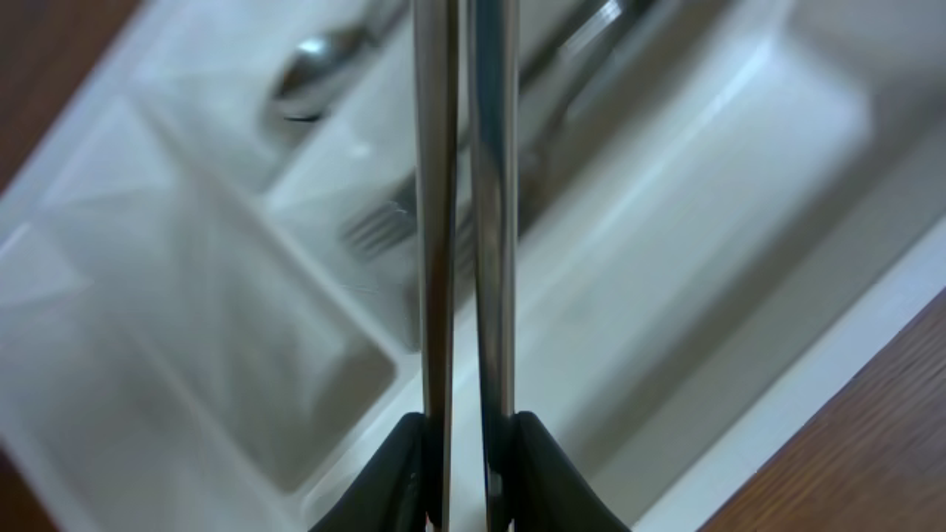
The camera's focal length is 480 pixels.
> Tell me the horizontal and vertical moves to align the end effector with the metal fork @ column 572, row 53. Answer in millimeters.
49 millimeters right, then 63 millimeters up
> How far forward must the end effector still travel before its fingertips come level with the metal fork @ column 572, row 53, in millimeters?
~188 millimeters
